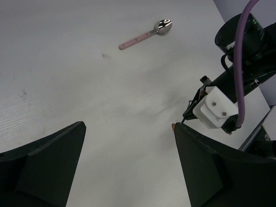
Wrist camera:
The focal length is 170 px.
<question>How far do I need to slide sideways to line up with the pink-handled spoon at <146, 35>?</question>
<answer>right by 1.3 inches</answer>
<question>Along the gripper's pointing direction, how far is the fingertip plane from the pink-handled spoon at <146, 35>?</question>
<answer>approximately 15.2 inches</answer>
